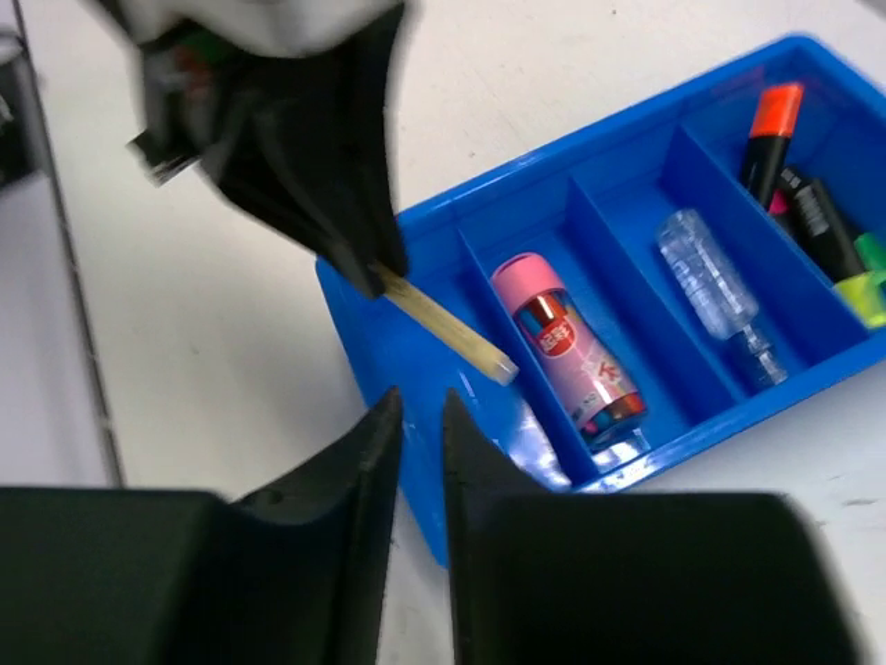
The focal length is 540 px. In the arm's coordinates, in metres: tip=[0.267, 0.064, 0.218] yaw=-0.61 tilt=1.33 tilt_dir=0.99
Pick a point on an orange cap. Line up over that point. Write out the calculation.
Orange cap: pixel (780, 103)
Where the gripper would land: (478, 507)
Gap right in the image ~ 0.208 m
Gap up in the image ~ 0.240 m
Image right, in the arm's axes = (cos(yaw), sin(yaw)) = (cos(-0.61), sin(-0.61)) = (0.820, -0.573)
Image up, in the arm's axes = (-sin(yaw), cos(yaw)) = (0.573, 0.820)
Move = gap right * image right + gap up * image up = 0.208 * (0.820, -0.573) + 0.240 * (0.573, 0.820) = (0.308, 0.078) m
New position = tip + move = (0.267, 0.064) + (0.308, 0.078) = (0.575, 0.142) m
Distance to move = sqrt(0.308**2 + 0.078**2) = 0.318 m
Already lined up (within 0.02 m)? 0.318 >= 0.02, so no
